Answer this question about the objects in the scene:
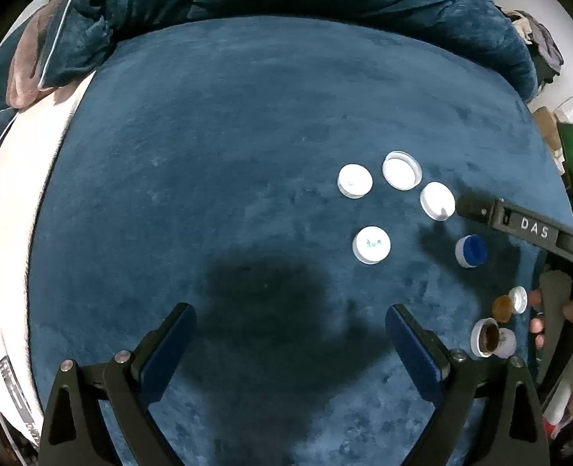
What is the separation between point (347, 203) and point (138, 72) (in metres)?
0.37

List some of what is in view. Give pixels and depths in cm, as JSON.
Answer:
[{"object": "blue velvet cushion", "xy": [217, 156], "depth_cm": 20.5}]

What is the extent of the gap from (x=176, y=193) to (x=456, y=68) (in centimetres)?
54.4

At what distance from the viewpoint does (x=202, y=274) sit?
171mm

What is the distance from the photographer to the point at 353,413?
5.52 inches

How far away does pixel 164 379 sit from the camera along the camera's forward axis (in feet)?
0.23

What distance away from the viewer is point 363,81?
24.8 cm

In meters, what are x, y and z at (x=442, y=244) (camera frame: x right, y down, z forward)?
(0.146, 0.010, 0.187)

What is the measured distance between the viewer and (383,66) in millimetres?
265

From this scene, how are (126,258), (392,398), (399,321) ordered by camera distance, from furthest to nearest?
(126,258) > (392,398) > (399,321)

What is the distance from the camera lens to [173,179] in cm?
19.7

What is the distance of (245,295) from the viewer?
168mm

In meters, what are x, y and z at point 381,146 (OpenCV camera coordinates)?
(0.096, -0.089, 0.216)

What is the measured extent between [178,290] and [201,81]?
9.76 inches

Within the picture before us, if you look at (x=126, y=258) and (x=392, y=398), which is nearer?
(x=392, y=398)

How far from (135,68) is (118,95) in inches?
2.75

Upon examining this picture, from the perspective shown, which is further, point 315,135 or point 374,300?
point 315,135

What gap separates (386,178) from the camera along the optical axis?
202 millimetres
